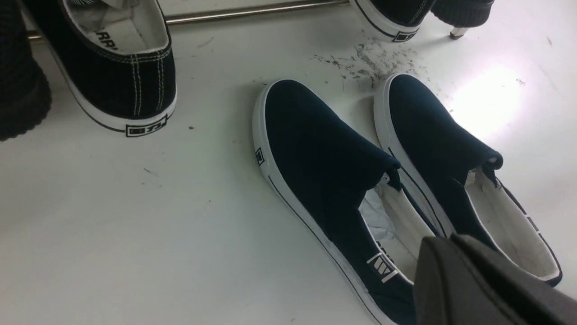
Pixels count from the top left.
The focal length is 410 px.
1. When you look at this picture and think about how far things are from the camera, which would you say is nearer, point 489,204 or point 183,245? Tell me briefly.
Measured from the camera, the closer of point 489,204 and point 183,245 is point 183,245.
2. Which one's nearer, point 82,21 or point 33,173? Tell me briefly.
Of point 82,21 and point 33,173, nearest the camera position is point 82,21.
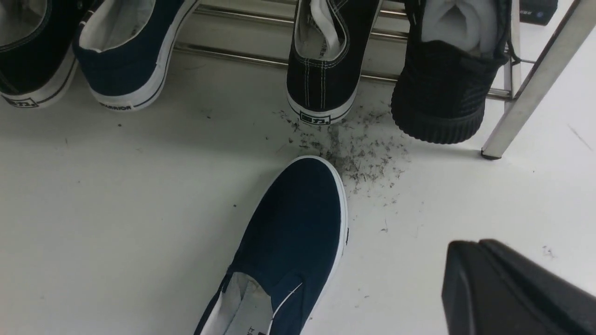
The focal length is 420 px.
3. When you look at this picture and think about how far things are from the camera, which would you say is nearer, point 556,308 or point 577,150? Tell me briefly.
Measured from the camera, the closer of point 556,308 and point 577,150 is point 556,308.
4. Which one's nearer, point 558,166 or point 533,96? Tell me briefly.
Of point 558,166 and point 533,96, nearest the camera position is point 533,96.
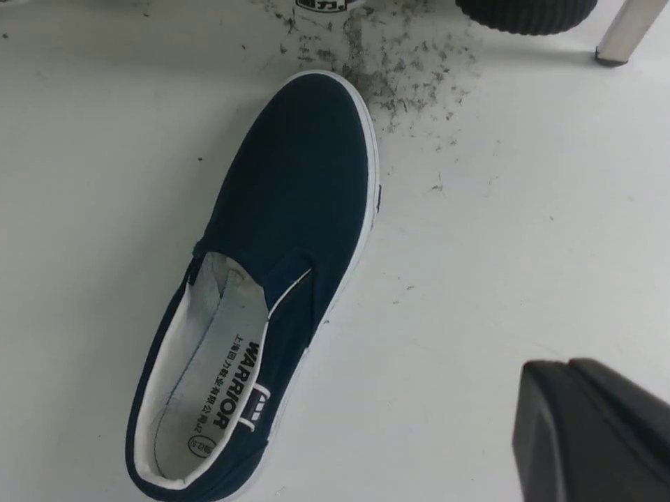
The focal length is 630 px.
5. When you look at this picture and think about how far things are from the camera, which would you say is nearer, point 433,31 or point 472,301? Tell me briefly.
Measured from the camera, the closer of point 433,31 and point 472,301 is point 472,301.
